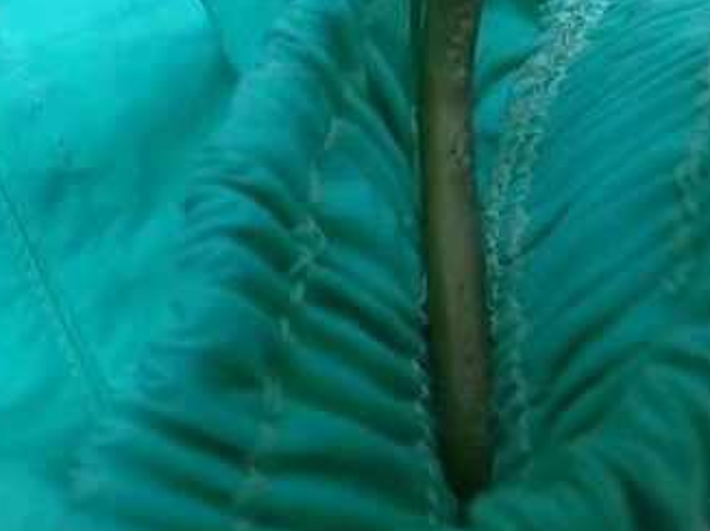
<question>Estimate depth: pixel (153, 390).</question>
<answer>Around 7.1 cm.</answer>
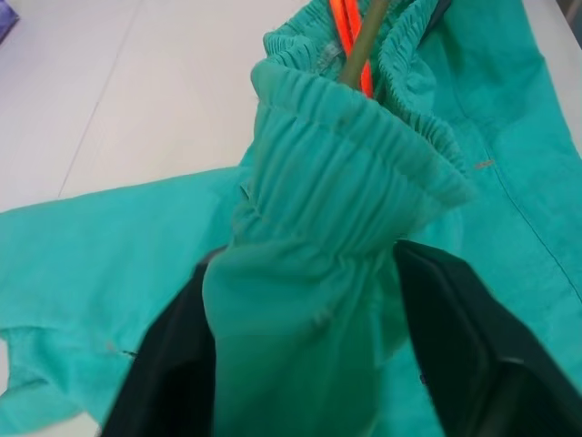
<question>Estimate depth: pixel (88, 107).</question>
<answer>Around 31.0 cm.</answer>
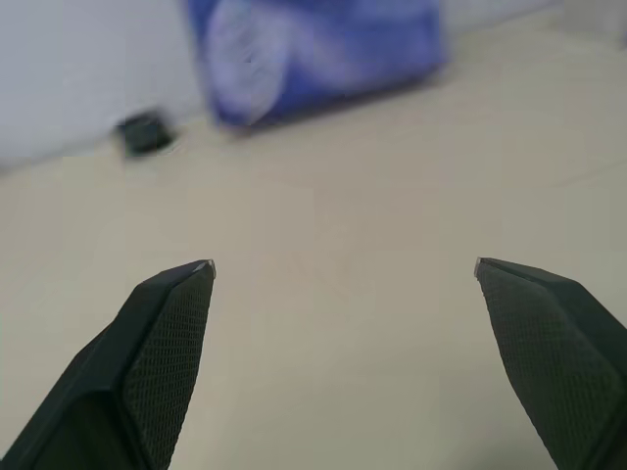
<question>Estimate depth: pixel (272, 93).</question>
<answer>Around 36.3 cm.</answer>
